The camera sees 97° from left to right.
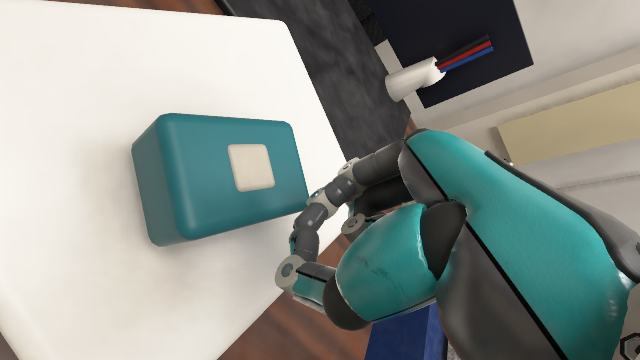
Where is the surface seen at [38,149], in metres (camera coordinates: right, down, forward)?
(-0.105, -0.011, 0.107)

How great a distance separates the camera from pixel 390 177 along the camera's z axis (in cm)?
10.1

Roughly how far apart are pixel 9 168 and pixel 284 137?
103mm

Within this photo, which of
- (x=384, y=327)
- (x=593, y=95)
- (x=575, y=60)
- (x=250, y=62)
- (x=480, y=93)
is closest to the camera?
(x=250, y=62)

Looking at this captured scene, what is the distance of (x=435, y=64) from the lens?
58.6 cm

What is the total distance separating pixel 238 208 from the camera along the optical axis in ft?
0.384

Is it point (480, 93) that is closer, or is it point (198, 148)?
point (198, 148)

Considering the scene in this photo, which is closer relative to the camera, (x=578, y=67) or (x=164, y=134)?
(x=164, y=134)

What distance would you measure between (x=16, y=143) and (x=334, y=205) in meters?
0.117

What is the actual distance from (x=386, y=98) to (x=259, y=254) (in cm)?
54.6

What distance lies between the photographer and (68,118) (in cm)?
11.5

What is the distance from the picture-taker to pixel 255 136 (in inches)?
5.22

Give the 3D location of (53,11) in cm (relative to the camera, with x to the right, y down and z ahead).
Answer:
(-11.2, -7.1, 12.0)

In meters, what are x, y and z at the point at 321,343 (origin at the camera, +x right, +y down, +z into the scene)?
(0.002, 0.201, 0.352)

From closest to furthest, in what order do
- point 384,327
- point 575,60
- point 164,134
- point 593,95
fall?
point 164,134
point 384,327
point 593,95
point 575,60

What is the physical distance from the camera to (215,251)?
0.147 m

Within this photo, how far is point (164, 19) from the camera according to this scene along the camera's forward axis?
0.157 meters

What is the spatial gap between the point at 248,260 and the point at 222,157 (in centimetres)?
6.9

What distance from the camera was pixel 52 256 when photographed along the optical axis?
10.3 centimetres

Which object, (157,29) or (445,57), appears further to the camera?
(445,57)

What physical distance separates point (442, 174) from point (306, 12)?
49.8 centimetres

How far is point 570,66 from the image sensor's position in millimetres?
1281

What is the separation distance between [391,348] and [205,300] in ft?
3.241
